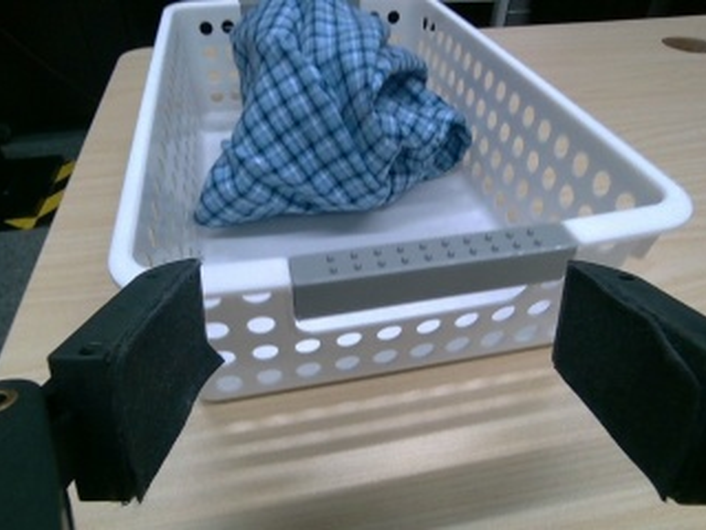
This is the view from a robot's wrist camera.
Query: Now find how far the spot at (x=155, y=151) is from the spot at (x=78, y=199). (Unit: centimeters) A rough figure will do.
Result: 12 cm
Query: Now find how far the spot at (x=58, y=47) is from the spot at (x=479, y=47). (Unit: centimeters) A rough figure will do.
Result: 157 cm
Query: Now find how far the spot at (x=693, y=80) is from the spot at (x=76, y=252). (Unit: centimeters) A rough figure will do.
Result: 49 cm
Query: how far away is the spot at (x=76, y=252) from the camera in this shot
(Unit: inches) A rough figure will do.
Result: 9 in
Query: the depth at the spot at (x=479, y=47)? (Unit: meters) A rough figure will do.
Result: 0.26 m
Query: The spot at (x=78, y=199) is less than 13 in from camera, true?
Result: yes
